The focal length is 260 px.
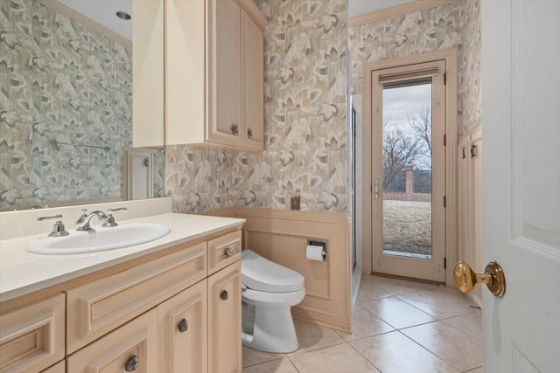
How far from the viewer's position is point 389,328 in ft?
6.29

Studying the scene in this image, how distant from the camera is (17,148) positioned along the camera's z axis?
993 mm

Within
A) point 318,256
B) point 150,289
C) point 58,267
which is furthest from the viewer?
point 318,256

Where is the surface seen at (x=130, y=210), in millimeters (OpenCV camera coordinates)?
(-791, 130, 1363)

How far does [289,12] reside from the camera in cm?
204

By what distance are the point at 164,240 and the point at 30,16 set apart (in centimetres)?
107

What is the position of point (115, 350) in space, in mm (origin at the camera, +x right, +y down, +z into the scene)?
(-457, 456, 713)

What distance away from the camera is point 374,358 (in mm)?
1592

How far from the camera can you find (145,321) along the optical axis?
0.81 meters

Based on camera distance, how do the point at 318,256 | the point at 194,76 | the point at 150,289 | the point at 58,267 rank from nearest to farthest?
the point at 58,267
the point at 150,289
the point at 194,76
the point at 318,256

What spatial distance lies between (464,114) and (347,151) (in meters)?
1.47

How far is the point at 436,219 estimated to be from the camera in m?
2.68

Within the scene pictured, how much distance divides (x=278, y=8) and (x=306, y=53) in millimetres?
478

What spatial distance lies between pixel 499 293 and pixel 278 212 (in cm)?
164

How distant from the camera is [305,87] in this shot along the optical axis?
1983mm

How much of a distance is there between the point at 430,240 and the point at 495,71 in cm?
264

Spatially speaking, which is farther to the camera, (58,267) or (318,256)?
(318,256)

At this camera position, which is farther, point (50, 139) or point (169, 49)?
point (169, 49)

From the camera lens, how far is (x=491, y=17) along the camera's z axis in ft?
1.79

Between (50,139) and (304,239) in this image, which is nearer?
(50,139)

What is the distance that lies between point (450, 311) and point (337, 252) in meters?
1.18

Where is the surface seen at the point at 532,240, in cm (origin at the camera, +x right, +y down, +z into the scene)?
(41, 9, 41)

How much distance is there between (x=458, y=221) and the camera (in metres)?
2.56
